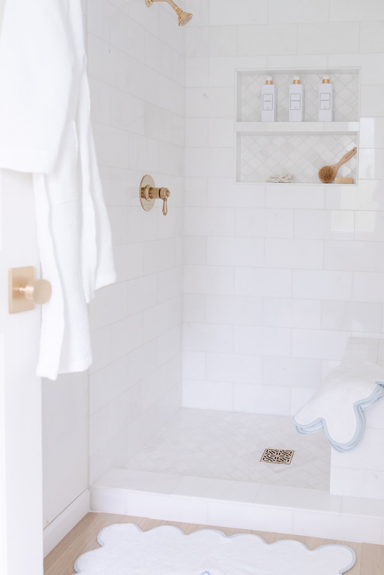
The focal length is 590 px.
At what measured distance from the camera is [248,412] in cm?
375

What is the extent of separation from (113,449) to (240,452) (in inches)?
27.7

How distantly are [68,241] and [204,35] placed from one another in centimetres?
271

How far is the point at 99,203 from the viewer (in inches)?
58.1

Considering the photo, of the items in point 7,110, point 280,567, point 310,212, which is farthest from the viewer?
point 310,212

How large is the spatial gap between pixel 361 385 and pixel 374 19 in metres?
2.23

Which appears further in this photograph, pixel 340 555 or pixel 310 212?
pixel 310 212

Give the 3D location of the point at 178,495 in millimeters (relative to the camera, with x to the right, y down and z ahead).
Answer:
(-56, 846, 2396)

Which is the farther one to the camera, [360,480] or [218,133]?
[218,133]

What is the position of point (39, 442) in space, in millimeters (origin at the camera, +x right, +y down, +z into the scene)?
(-340, 346, 1317)

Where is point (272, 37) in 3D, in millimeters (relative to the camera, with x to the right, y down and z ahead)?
(478, -1482, 3500)

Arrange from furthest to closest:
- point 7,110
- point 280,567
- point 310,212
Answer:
1. point 310,212
2. point 280,567
3. point 7,110

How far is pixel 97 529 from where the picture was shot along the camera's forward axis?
233 centimetres

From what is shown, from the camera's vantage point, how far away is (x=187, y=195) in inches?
146

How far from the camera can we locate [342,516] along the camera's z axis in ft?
7.36

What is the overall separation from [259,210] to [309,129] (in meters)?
0.56

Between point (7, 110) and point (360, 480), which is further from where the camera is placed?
point (360, 480)

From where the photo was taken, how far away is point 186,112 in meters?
3.66

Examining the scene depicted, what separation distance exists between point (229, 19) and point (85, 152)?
2539 mm

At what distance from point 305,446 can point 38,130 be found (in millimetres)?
2458

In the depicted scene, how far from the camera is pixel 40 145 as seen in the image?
1.19 m

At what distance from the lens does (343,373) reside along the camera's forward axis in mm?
2453

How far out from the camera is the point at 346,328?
11.7ft
